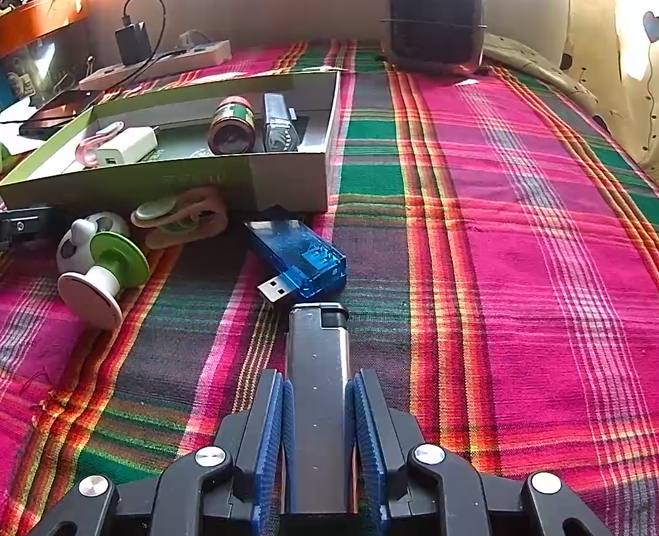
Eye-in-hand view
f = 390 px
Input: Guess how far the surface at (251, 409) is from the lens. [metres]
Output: Approximately 0.094 metres
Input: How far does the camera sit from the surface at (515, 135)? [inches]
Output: Approximately 10.8 inches
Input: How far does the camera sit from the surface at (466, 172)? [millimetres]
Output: Approximately 229 millimetres
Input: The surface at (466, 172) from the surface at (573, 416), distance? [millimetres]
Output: Approximately 163 millimetres
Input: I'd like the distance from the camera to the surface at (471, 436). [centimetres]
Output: Approximately 11.2 centimetres
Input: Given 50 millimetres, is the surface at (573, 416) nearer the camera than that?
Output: No
